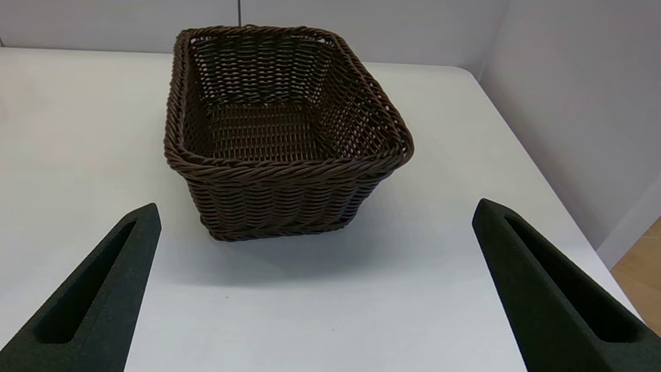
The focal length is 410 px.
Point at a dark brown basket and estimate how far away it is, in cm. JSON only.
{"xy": [287, 135], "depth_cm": 50.1}
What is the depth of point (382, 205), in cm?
41.6
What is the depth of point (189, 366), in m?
0.282
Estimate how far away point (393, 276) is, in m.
0.345
